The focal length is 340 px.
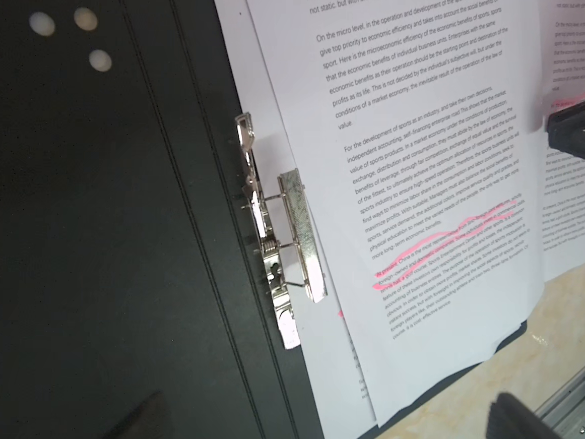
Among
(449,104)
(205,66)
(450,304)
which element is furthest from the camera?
(450,304)

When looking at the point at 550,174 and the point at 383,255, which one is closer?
the point at 383,255

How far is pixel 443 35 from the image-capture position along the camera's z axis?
0.21 metres

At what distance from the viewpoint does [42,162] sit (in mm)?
154

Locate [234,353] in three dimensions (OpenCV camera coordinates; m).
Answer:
(-0.032, 0.072, 0.201)

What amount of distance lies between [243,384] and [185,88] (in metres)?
0.16

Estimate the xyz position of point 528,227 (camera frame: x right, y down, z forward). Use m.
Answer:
(0.207, 0.006, 0.275)

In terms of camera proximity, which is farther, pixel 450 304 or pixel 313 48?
pixel 450 304

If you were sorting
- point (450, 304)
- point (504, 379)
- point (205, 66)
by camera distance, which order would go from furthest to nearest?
point (504, 379) → point (450, 304) → point (205, 66)

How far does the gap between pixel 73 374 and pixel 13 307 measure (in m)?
0.04

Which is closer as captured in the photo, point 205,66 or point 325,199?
point 205,66

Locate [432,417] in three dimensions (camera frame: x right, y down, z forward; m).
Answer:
(0.121, 0.159, 0.280)

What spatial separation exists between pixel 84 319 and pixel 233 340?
0.07 meters

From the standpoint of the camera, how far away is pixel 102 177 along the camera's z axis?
161mm

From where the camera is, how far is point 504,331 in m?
0.29

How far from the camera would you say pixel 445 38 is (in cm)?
20.8

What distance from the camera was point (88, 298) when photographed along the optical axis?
0.17m

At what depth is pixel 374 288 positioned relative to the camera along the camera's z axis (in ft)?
0.74

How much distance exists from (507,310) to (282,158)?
24.5 centimetres

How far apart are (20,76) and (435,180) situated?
0.728ft

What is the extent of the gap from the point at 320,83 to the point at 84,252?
13.9 centimetres

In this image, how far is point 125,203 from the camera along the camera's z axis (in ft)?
0.55

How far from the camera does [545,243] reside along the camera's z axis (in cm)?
29.0
